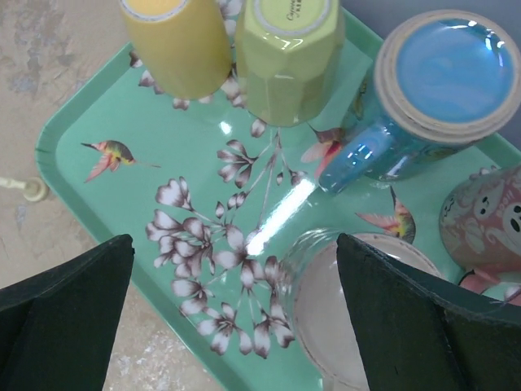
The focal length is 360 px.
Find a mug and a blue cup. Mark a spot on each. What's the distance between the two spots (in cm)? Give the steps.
Mug: at (509, 208), depth ≈ 20.9 cm
Blue cup: at (448, 68), depth ≈ 20.1 cm
Gap in the image plane ≈ 9.0 cm
Depth gap = 20.9 - 20.1 = 0.8 cm
Total distance = √(gap in the image plane² + depth gap²) = √(9.0² + 0.8²) = 9.0 cm
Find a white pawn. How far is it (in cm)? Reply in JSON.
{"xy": [34, 189], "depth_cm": 33.3}
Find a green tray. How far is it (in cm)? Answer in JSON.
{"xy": [230, 195], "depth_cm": 32.1}
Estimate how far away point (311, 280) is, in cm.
16.9
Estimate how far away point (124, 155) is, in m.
0.338
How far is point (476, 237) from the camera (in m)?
0.244
